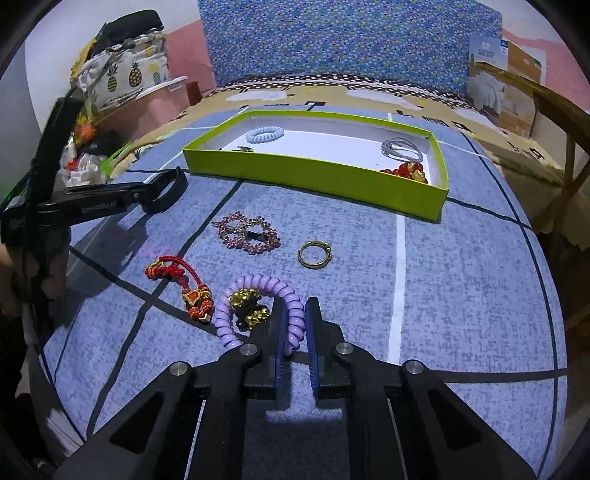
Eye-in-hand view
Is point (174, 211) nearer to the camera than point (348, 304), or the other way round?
Point (348, 304)

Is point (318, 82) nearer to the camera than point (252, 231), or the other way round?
Point (252, 231)

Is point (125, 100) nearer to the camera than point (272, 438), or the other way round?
Point (272, 438)

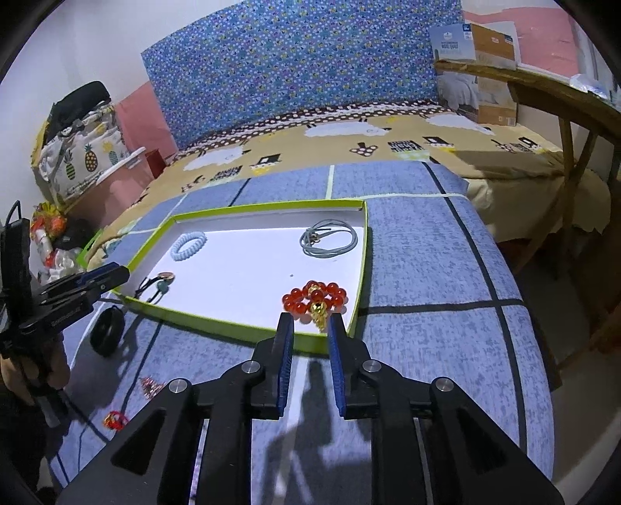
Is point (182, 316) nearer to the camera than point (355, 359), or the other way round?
Point (355, 359)

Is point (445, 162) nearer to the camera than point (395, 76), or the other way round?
Point (445, 162)

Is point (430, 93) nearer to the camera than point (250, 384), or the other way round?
Point (250, 384)

